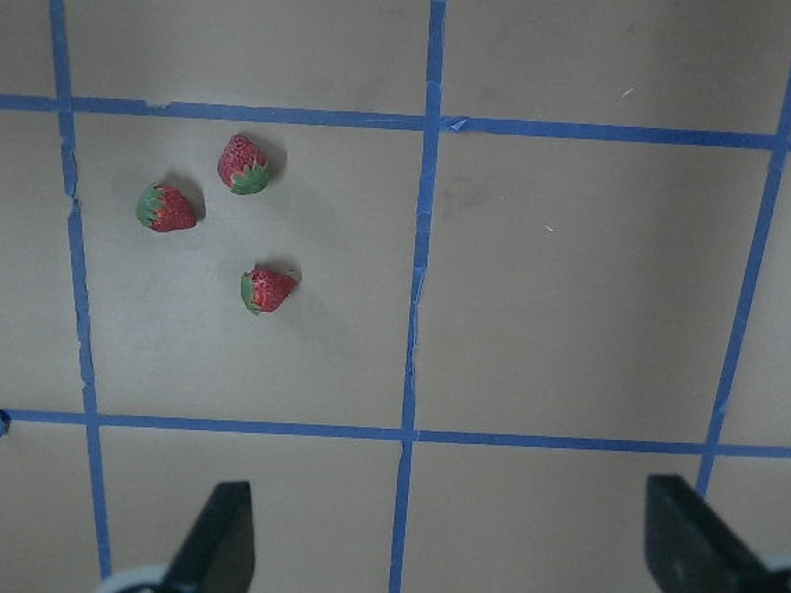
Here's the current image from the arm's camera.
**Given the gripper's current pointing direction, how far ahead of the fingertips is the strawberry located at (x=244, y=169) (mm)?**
259 millimeters.

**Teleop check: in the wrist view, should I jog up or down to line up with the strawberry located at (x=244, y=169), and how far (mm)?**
Up by 90 millimeters.

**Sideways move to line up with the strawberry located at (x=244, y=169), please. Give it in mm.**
Left by 111 millimeters.

